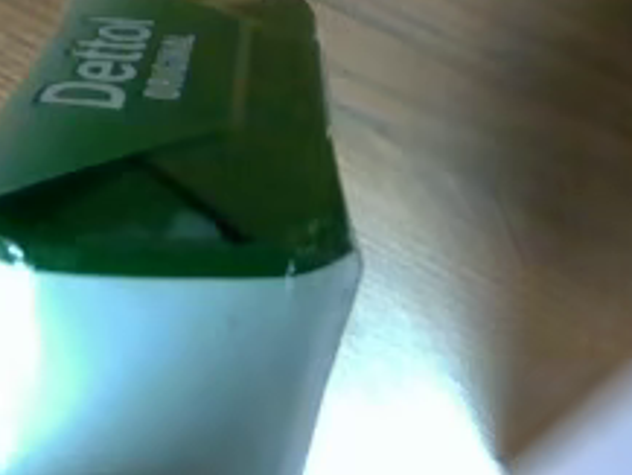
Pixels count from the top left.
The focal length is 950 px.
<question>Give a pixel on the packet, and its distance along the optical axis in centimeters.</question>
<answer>(152, 284), 5.5 centimeters</answer>
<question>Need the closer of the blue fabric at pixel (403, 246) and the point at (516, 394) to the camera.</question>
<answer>No blue fabric in this image</answer>
